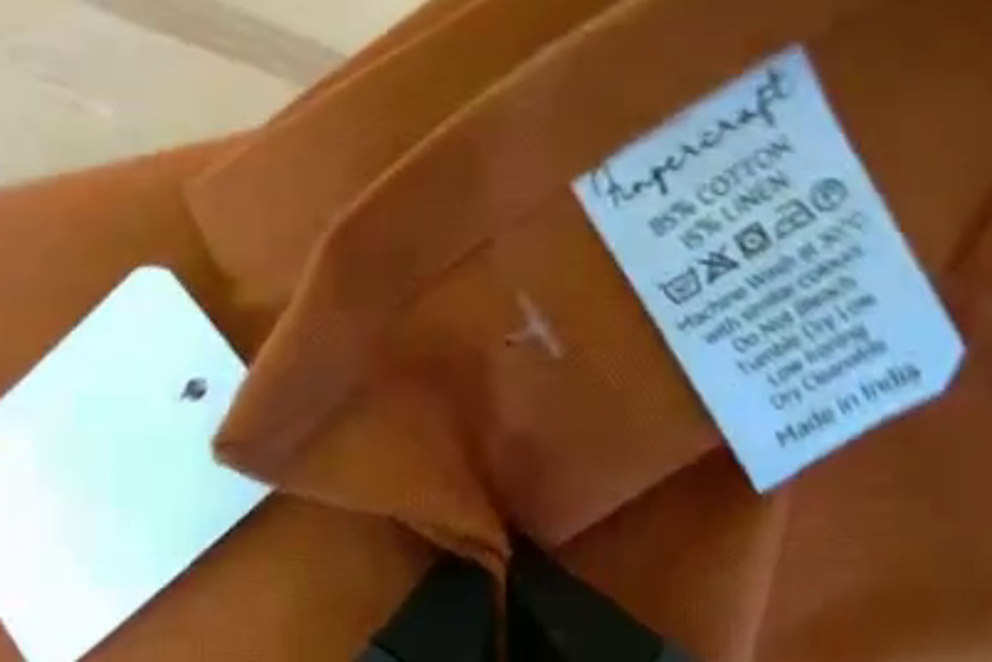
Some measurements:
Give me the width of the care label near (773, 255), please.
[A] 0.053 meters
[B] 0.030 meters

B

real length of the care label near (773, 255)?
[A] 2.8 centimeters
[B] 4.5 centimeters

B

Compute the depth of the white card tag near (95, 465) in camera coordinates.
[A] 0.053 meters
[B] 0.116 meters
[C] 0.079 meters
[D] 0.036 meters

B

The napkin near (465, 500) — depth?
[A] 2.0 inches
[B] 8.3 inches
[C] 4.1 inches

C

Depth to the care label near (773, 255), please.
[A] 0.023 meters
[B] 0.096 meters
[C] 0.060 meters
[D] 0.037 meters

B

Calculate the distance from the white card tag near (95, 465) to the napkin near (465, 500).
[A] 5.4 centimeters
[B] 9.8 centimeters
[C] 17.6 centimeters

A

